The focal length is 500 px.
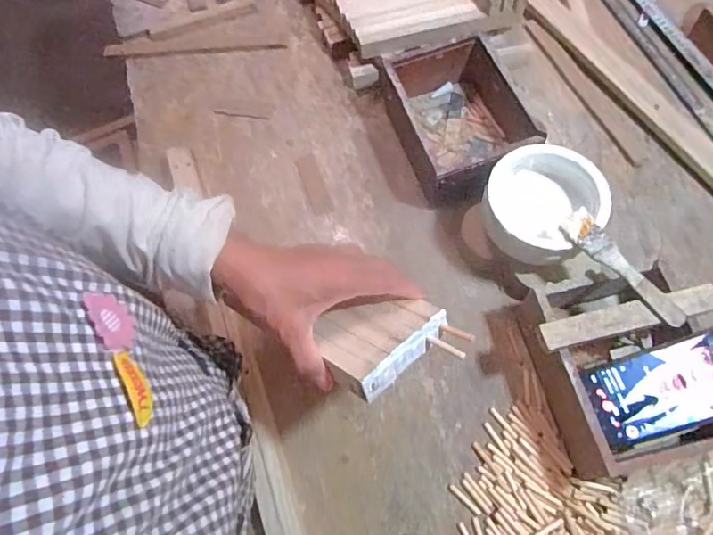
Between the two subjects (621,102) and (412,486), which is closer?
(412,486)

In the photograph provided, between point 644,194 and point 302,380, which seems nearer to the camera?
point 302,380

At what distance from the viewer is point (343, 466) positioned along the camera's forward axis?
1.758 feet

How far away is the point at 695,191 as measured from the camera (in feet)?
2.10

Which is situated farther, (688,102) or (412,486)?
(688,102)

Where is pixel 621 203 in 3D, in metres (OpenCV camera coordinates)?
(0.349, -0.084, 0.646)

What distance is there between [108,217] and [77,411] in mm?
170

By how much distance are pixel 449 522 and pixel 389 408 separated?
0.13 meters

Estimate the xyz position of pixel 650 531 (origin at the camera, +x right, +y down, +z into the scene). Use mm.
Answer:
(282, 254, 470)

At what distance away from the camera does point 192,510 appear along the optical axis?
30.2 centimetres

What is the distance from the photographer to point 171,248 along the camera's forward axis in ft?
1.25

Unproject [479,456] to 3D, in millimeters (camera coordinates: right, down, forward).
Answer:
(130, 200, 525)

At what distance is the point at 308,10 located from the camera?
32.43 inches

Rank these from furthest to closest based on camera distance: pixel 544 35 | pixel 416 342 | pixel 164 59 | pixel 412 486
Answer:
1. pixel 164 59
2. pixel 544 35
3. pixel 412 486
4. pixel 416 342

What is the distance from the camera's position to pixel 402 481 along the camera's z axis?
526mm

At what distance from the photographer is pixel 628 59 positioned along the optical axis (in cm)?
71.1

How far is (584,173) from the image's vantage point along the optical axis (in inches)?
20.56

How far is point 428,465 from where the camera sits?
0.53 metres

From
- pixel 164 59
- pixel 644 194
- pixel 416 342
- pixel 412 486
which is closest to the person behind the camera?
pixel 416 342

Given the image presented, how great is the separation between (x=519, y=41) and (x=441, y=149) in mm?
225

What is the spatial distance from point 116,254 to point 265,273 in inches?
4.32

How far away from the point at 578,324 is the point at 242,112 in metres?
0.55

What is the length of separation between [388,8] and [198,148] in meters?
0.33
